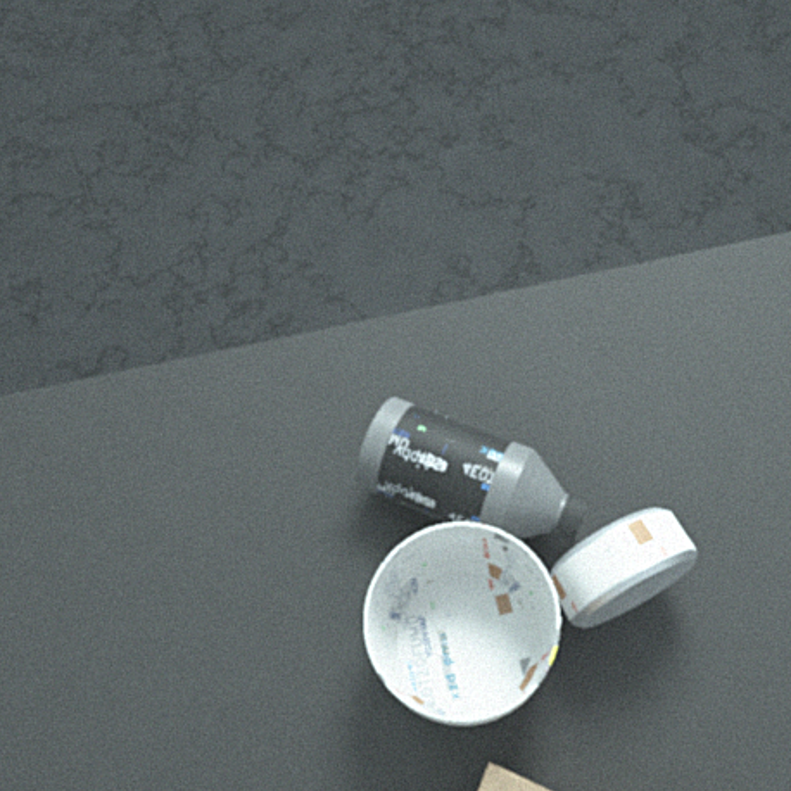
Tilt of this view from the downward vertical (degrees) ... 29
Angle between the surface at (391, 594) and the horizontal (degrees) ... 79
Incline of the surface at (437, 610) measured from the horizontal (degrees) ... 0
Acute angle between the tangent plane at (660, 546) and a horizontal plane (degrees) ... 20
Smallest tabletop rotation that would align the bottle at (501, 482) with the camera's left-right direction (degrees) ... 26
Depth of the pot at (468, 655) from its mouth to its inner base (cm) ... 6
